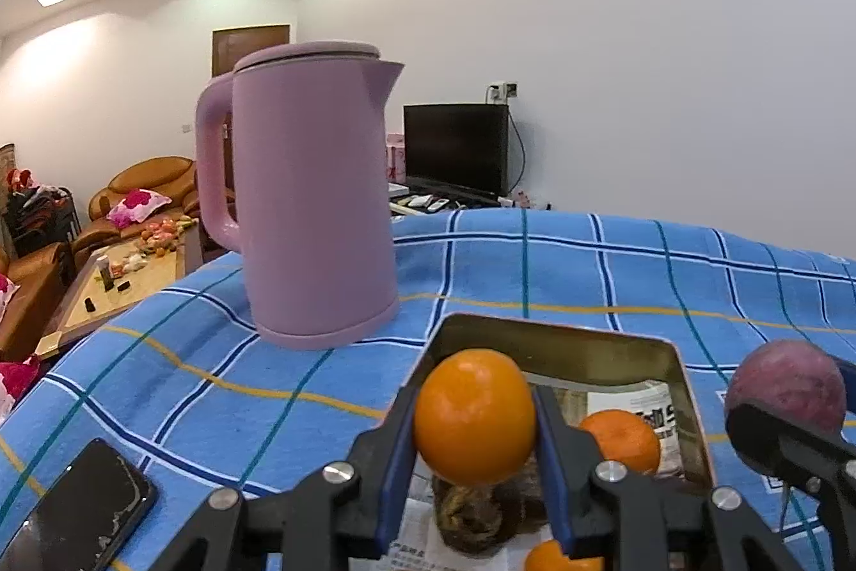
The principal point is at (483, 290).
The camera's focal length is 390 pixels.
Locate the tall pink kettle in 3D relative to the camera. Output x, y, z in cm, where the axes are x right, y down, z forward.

(-11.7, -4.7, 25.8)

